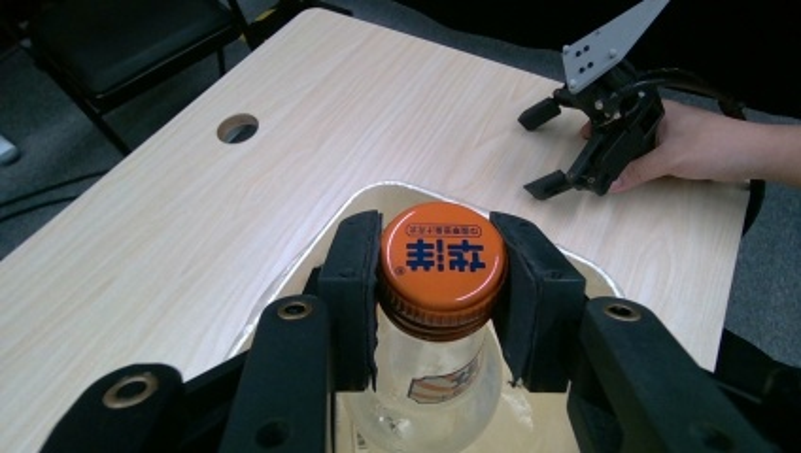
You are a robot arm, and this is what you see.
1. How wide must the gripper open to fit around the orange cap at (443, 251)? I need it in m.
I'd say 0.025 metres.
